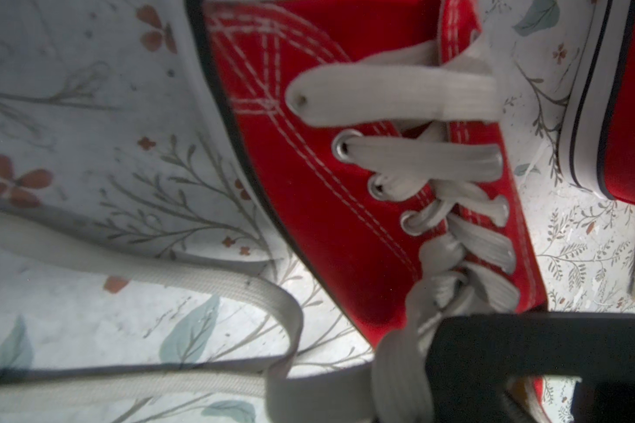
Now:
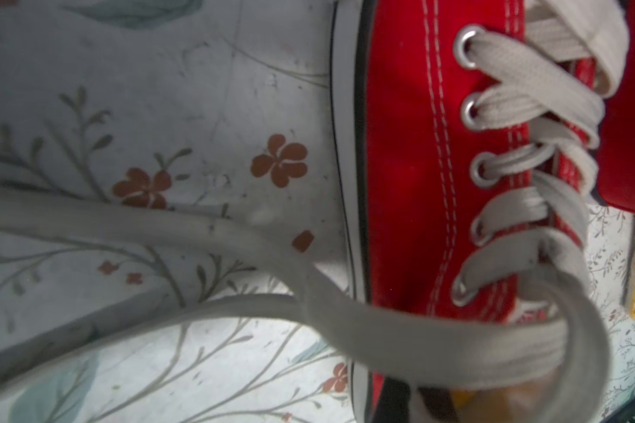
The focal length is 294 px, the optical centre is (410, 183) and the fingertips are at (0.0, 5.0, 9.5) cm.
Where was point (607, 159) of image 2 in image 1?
[611, 159]
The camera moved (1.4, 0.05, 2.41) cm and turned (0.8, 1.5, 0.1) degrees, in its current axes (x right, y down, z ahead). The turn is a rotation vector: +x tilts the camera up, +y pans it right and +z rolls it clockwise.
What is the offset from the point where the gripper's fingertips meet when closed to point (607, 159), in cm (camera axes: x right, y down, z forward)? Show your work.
Match in image 1: (611, 159)
Lens distortion: small
Corrected for the turn = (611, 159) rotated by (-0.8, -1.5, -0.1) degrees = (600, 163)
Parallax in x = 600 − 607 = -7 px, too small to triangulate
Depth ≈ 13.6 cm
Right of the camera = (x − centre x) × depth / focal length = (607 − 410) × 13.6 / 294 = 9.1 cm
Down from the camera = (y − centre y) × depth / focal length = (159 − 183) × 13.6 / 294 = -1.1 cm
From the fingertips = (right, down, depth) − fingertips = (9.1, -1.1, 13.6) − (0.0, 5.0, 9.5) = (9.1, -6.1, 4.1) cm
Between the fingers? no
